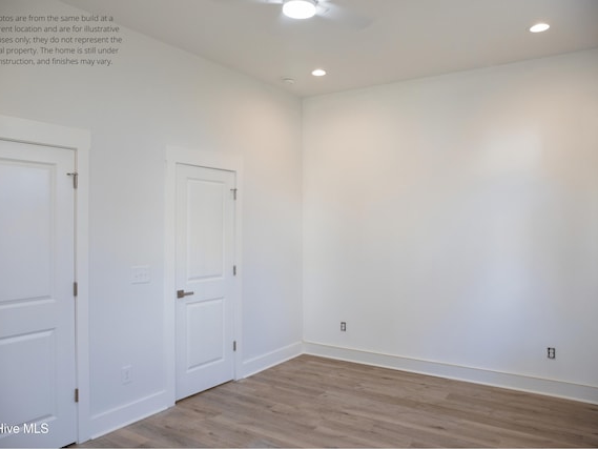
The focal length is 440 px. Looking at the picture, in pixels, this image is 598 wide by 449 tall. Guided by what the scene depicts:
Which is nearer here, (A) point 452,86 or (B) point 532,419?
(B) point 532,419

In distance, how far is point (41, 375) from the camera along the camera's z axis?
2.84 meters

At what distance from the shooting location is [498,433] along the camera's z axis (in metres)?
3.25

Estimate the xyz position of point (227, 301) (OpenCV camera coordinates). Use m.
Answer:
(-0.71, 0.76, 4.32)

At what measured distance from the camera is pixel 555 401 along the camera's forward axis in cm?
389

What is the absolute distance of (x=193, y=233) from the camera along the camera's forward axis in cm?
398

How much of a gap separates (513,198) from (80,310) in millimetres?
3854

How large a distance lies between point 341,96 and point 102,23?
9.05ft

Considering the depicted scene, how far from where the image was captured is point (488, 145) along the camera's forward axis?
4.34 metres

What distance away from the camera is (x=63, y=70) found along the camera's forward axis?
2971 millimetres

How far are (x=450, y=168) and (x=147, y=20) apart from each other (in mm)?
3113

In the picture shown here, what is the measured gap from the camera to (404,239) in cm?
476

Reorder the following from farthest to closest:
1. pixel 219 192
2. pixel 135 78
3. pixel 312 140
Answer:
pixel 312 140
pixel 219 192
pixel 135 78

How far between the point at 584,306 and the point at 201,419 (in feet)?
11.2

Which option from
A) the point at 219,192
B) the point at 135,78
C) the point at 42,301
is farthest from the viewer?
the point at 219,192

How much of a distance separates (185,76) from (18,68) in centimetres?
141

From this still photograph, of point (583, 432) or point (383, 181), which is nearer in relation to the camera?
point (583, 432)

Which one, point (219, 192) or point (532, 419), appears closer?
point (532, 419)

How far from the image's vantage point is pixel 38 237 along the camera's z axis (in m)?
2.82

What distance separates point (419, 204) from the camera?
15.3 ft

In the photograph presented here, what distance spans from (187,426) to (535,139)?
3924 mm

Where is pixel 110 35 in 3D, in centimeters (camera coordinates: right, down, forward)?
(-141, -142, 325)

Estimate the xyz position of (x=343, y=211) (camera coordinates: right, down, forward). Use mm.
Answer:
(516, -148, 5150)
